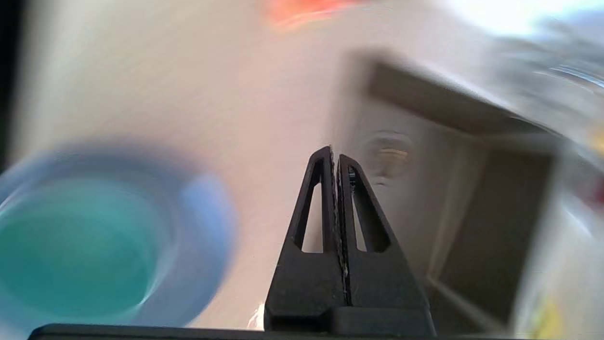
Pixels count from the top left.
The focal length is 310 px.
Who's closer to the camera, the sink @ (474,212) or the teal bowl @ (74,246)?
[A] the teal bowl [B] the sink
A
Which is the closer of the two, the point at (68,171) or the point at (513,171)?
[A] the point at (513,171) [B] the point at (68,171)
B
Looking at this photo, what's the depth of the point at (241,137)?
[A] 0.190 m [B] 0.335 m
B
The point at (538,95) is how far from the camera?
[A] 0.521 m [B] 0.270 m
A
